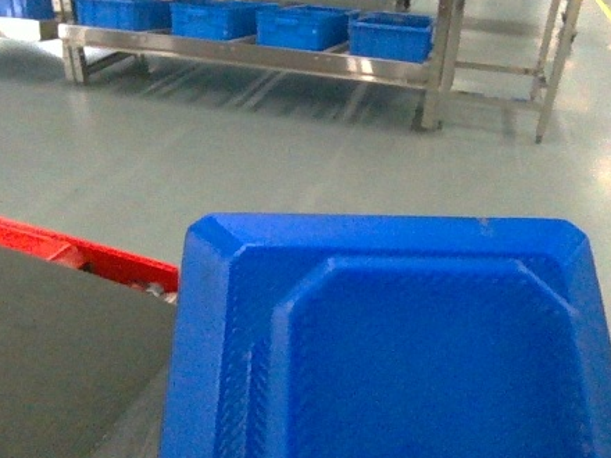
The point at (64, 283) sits 17.2 inches from the camera.
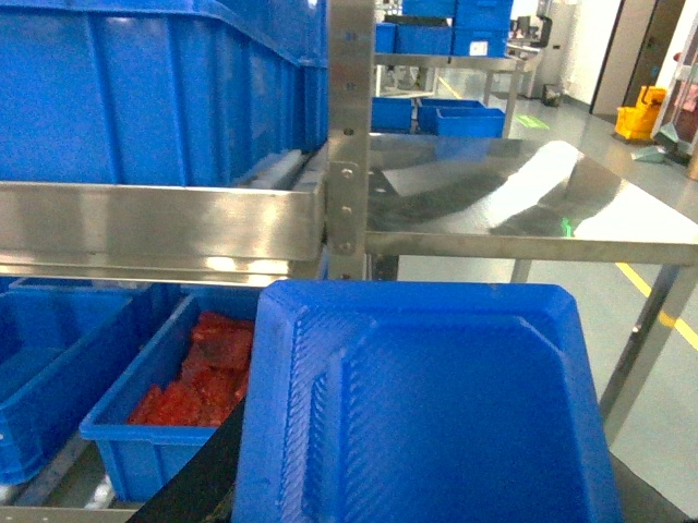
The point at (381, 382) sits 2.8 inches from the camera.
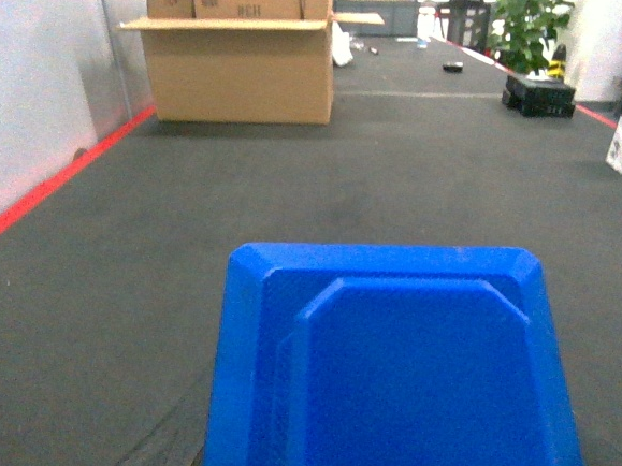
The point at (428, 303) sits 2.5 inches from the camera.
